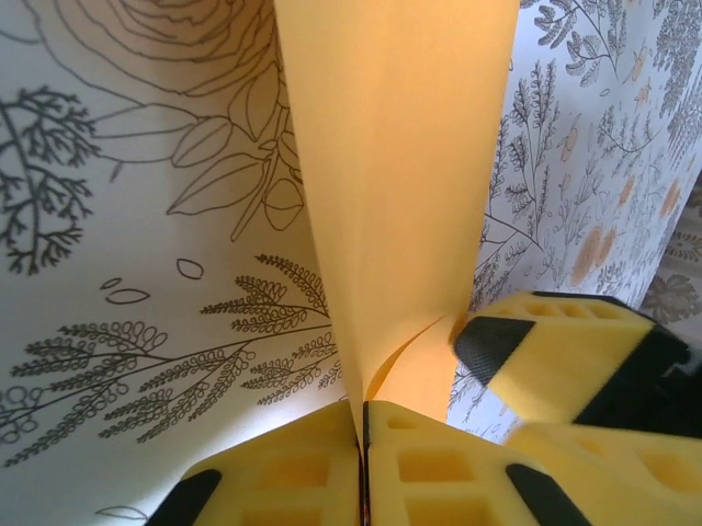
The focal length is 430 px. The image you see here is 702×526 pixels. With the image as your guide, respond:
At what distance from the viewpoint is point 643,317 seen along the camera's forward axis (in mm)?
147

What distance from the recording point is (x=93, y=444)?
0.070m

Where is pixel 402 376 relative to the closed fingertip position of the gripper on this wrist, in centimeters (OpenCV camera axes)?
(1.2, -0.1, 3.2)

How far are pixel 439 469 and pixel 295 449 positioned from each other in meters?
0.024

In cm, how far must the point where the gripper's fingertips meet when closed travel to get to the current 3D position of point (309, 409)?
2.1

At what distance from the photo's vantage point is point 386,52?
0.271 ft

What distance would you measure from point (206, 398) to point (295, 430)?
20mm

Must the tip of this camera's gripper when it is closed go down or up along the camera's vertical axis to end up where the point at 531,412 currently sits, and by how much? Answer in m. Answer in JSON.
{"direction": "down", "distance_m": 0.018}

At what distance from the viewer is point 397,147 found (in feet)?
0.306

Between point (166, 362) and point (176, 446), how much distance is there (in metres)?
0.020

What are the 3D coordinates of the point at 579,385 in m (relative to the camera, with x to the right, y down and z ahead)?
(0.076, 0.041, 0.144)

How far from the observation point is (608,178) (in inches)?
8.97

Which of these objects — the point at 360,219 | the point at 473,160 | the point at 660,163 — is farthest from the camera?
the point at 660,163

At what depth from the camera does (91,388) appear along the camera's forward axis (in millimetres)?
66

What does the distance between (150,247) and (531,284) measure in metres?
0.177

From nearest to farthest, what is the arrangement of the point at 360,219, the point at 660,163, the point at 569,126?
1. the point at 360,219
2. the point at 569,126
3. the point at 660,163

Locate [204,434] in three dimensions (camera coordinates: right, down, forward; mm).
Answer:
(-31, 35, 87)

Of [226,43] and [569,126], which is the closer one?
[226,43]

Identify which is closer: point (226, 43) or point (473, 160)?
point (226, 43)

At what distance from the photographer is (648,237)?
395 millimetres

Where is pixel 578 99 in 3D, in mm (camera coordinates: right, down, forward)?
(86, -63, 162)

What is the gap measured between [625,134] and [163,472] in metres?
0.252

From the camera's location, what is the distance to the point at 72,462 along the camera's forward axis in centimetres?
6.8

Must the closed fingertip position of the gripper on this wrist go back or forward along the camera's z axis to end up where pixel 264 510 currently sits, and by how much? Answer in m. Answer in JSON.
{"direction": "back", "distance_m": 0.036}

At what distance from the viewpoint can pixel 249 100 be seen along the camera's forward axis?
2.68 inches

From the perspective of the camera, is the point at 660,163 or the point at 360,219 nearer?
the point at 360,219
